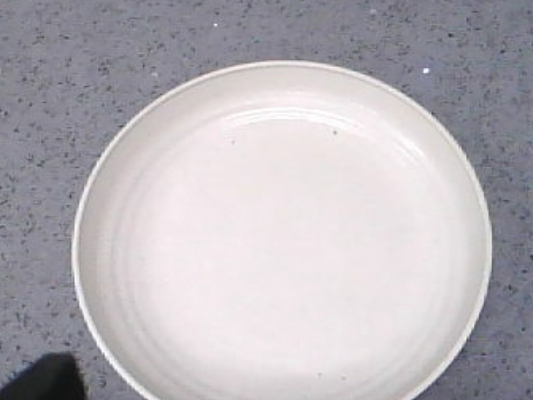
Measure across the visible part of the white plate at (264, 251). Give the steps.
Actual span ≈ 19.0 cm
Edges: (73, 251), (490, 251)
Apparent span = 490 - 73 = 417 px
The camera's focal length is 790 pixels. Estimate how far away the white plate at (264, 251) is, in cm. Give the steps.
Depth = focal length × actual span / apparent span = 790 × 19.0 / 417 = 36.0 cm
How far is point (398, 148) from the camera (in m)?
0.40
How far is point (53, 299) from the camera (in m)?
0.38
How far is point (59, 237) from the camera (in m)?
0.39
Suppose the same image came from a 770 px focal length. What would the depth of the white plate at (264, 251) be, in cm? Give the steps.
Depth = focal length × actual span / apparent span = 770 × 19.0 / 417 = 35.1 cm
